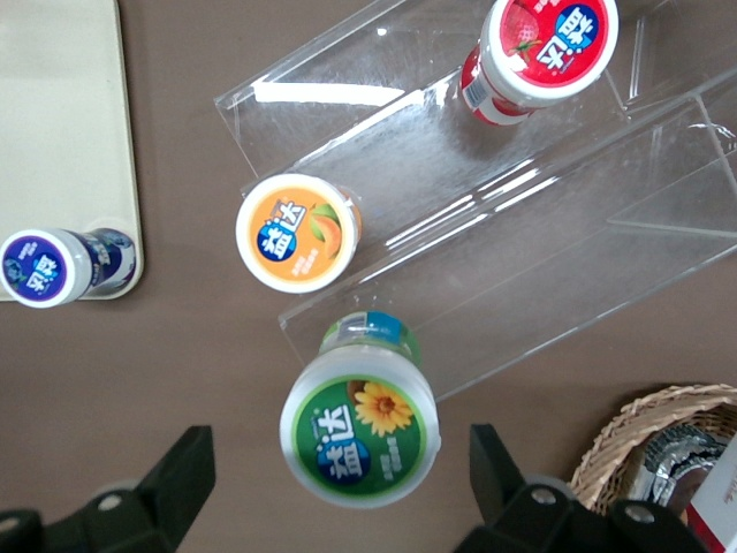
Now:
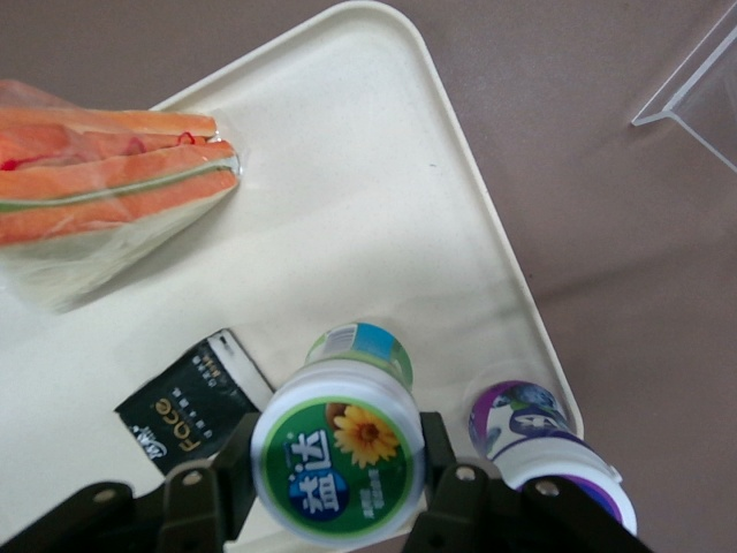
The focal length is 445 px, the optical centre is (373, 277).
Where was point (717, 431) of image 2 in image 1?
[222, 305]
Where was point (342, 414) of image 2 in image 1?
moved
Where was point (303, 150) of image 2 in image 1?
[34, 37]
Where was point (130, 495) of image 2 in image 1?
on the gripper
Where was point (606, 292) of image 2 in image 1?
[184, 197]
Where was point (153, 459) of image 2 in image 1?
out of view
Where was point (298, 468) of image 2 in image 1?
moved
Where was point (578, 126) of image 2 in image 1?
[196, 93]
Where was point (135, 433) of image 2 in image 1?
out of view
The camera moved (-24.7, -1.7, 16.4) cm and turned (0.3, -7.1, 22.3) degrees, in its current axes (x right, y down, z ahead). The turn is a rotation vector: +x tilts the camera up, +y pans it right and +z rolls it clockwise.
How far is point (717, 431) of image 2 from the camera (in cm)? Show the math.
In image 1: (222, 305)
Lens distortion: small
With the camera's turn undone = (222, 305) rotated by (-0.3, 7.1, -22.3) degrees = (301, 350)
Parallax in x = 301 - 717 = -416 px
Pixels from centre = 301 - 373 = -72 px
Depth = (focal length * move right - pixels from centre * move ahead) / parallax = (445 * (-24.7) - (-72) * 16.4) / (-416) = (-10991.5 - (-1180.8)) / (-416) = -9810.7 / (-416) = 23.6 cm
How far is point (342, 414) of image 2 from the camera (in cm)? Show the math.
In image 1: it moved, so can't triangulate
Depth ≈ 13.0 cm
